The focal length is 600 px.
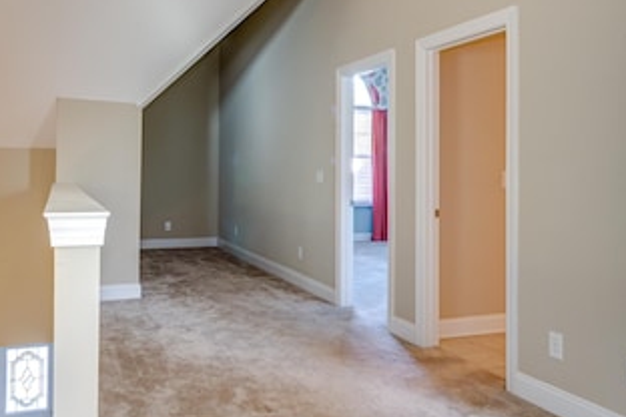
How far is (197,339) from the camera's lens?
4.27m

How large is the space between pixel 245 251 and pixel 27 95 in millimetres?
3510

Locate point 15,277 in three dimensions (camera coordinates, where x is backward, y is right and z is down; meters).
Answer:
(-5.48, -2.73, 0.62)

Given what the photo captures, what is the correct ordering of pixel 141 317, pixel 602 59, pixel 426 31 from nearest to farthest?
pixel 602 59 → pixel 426 31 → pixel 141 317

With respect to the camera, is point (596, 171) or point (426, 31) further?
point (426, 31)

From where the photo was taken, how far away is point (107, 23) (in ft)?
14.4

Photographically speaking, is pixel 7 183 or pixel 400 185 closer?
pixel 400 185

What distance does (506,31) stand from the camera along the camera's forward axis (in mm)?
3232

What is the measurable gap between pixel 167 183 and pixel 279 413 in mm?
6368

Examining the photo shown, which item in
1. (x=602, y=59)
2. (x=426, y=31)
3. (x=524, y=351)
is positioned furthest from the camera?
(x=426, y=31)

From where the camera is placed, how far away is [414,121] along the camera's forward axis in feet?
13.4

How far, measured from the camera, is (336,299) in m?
5.26

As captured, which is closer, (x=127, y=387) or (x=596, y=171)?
(x=596, y=171)

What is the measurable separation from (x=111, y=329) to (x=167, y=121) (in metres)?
5.00

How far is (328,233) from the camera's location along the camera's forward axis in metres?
5.40

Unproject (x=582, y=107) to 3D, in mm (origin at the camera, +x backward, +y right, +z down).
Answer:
(-2809, 1257, -481)

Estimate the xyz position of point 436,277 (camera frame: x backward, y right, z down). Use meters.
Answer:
(-4.13, 0.83, 0.45)

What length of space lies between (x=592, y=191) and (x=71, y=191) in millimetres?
2450

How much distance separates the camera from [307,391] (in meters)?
3.32

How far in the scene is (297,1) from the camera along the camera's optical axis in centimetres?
587

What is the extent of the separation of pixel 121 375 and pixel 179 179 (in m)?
5.68

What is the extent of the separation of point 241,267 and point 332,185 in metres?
2.31

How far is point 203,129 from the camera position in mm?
9067
